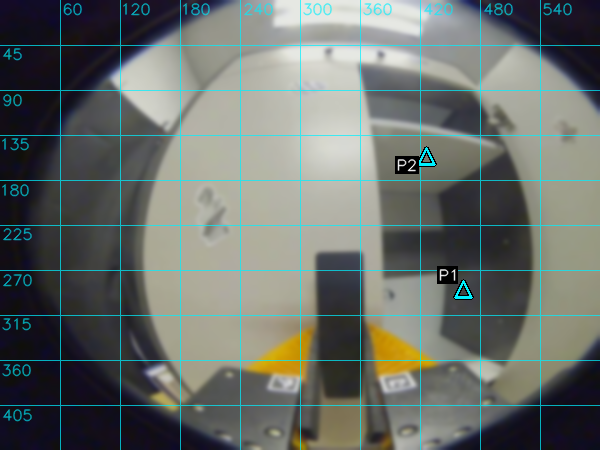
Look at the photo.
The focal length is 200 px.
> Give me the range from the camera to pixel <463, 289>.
about 0.315 metres
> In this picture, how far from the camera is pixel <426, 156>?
about 0.264 metres
